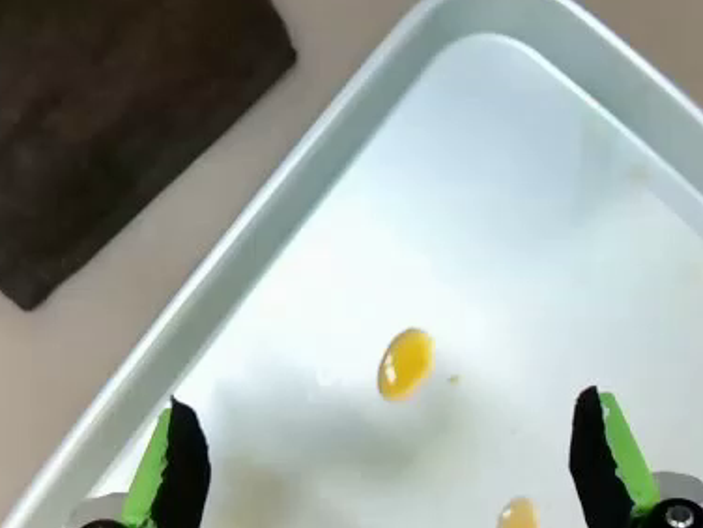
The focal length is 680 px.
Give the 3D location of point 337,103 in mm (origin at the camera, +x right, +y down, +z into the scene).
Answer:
(-5, -55, 231)

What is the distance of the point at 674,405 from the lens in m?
0.264

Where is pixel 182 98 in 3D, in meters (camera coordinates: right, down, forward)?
(-0.063, -0.061, 0.245)

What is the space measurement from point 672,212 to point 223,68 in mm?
195

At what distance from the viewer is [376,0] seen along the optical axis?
0.875ft

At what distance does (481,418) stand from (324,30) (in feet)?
0.538

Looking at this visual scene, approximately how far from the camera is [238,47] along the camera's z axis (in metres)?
0.248

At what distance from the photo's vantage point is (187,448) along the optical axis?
0.129m

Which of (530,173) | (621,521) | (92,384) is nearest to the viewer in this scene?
(621,521)

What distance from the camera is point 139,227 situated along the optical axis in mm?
246

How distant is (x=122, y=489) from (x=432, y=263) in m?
0.144

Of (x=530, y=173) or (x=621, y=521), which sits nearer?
(x=621, y=521)

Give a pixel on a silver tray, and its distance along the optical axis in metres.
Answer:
(604, 236), 0.267 metres

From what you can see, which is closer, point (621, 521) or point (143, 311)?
point (621, 521)

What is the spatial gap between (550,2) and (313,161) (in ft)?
0.377

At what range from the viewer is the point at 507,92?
0.874 ft

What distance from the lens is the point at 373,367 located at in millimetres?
250

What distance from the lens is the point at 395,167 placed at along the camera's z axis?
258mm
